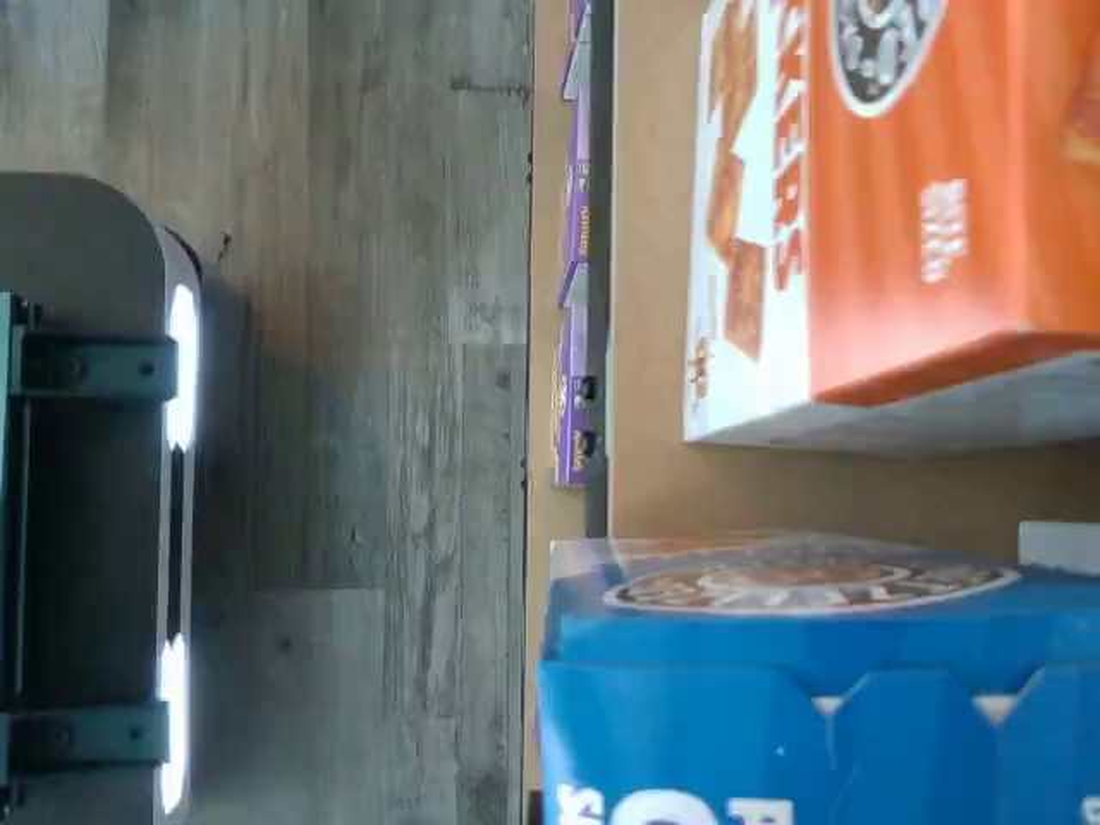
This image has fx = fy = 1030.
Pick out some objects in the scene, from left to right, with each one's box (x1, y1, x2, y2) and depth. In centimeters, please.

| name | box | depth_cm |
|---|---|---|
| purple box | [552, 306, 591, 486] | 77.8 |
| purple box | [559, 93, 591, 306] | 79.4 |
| purple box | [560, 0, 591, 101] | 93.4 |
| orange cracker box | [684, 0, 1100, 452] | 15.6 |

